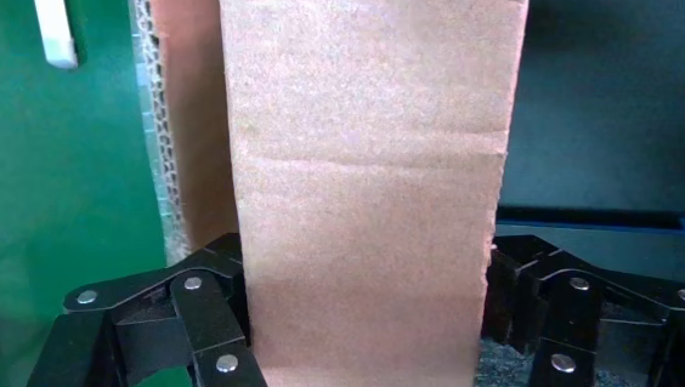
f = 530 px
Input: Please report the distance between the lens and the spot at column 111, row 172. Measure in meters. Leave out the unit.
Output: 0.928
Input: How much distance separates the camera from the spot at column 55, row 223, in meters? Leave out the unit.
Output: 1.021
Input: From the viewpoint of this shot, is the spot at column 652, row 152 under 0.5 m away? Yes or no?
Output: yes
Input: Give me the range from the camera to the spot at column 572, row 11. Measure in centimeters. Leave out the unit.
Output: 30.1
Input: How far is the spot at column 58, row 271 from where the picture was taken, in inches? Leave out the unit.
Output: 42.5
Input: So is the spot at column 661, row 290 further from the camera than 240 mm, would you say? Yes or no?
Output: no
